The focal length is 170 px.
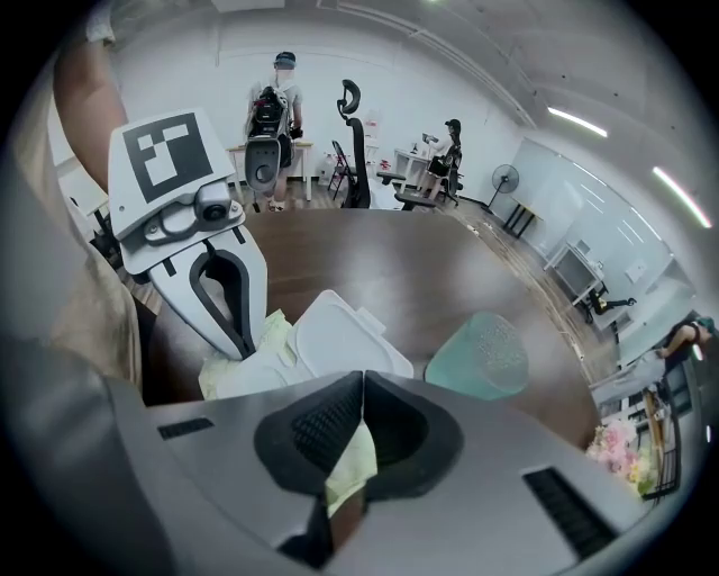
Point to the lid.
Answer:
(336, 342)

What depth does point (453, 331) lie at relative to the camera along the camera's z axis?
24.6 cm

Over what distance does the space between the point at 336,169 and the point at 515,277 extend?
104.86 inches

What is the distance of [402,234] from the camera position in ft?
1.35

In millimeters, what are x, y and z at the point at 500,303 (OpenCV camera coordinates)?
(297, 32, 310)

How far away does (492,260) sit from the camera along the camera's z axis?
42.4 cm

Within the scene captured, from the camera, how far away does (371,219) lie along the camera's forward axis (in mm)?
433

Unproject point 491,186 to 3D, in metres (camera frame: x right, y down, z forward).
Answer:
(3.499, -2.819, 3.580)

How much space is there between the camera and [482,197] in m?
3.85

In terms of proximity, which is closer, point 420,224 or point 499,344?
point 499,344

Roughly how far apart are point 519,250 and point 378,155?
336.2 cm

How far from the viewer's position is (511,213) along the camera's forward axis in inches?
131.43

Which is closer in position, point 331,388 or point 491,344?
point 331,388

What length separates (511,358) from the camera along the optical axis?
0.12 m

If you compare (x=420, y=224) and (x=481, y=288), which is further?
(x=420, y=224)

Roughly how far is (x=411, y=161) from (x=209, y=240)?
11.669 feet

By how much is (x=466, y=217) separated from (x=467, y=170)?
1471 mm

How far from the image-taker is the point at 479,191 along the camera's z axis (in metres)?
3.72
